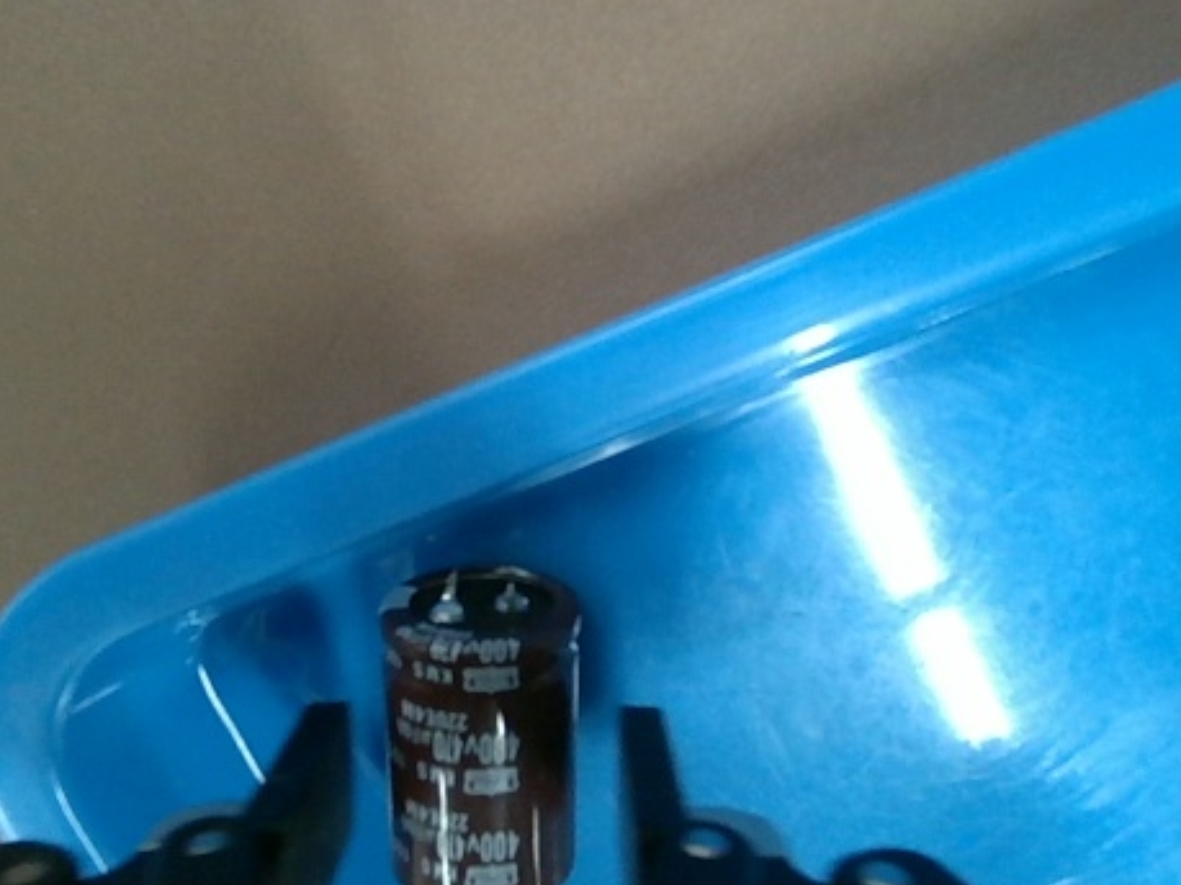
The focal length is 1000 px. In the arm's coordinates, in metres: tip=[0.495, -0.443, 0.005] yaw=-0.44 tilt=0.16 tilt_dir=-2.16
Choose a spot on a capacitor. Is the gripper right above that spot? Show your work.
Capacitor: at (482, 749)
Going straight down, the gripper lands at: (480, 797)
Error right in the picture ≈ 0.003 m
Error up in the picture ≈ 0.025 m
Picture right, in the arm's axes = (cos(yaw), sin(yaw)) = (cos(-0.44), sin(-0.44)) = (0.905, -0.426)
Picture up, in the arm's axes = (-sin(yaw), cos(yaw)) = (0.426, 0.905)
Move = error right × picture right + error up × picture up = 0.003 × (0.905, -0.426) + 0.025 × (0.426, 0.905) = (0.013, 0.021) m
New position = tip + move = (0.495, -0.443) + (0.013, 0.021) = (0.508, -0.422) m
Distance to move = √(0.013² + 0.021²) = 0.025 m
Lined up (within 0.02 m)? 0.025 ≥ 0.02, so no
